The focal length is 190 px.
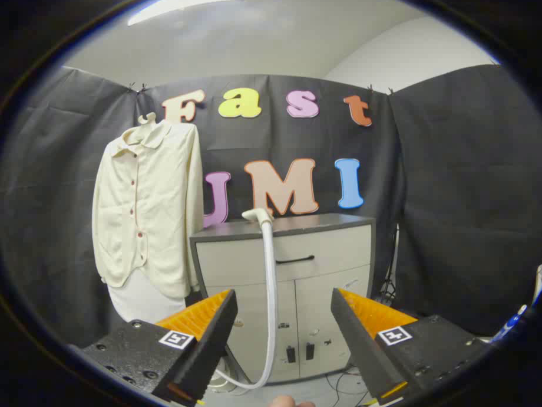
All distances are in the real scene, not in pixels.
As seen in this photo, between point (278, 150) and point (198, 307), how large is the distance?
0.910m

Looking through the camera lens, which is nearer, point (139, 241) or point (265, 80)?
point (139, 241)

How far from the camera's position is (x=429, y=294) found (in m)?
0.813

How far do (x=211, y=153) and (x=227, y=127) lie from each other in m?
0.175

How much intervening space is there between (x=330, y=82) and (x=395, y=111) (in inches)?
19.77

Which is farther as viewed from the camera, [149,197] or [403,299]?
[403,299]

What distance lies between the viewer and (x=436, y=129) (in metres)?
0.721

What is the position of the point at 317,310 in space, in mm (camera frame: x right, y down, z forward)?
(138, 378, 498)

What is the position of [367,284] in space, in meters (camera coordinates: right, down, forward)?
(0.308, 0.300, 0.517)

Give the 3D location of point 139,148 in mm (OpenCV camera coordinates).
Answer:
(-431, -209, 499)

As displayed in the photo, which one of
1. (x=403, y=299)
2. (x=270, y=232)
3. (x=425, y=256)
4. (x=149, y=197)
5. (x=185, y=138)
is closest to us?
(x=270, y=232)

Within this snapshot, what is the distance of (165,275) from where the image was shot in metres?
0.448

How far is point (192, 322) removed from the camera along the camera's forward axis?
8.7cm

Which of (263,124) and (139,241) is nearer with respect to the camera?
(139,241)

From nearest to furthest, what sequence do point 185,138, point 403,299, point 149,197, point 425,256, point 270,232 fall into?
point 270,232 < point 149,197 < point 185,138 < point 425,256 < point 403,299

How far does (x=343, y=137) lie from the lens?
970 millimetres

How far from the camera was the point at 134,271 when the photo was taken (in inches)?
17.64

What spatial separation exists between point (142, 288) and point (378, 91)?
6.272 ft

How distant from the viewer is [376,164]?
0.993m

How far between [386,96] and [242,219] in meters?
1.381

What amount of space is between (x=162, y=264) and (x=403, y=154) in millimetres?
1391

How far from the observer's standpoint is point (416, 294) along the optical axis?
0.918 m

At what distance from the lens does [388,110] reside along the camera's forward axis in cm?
100.5
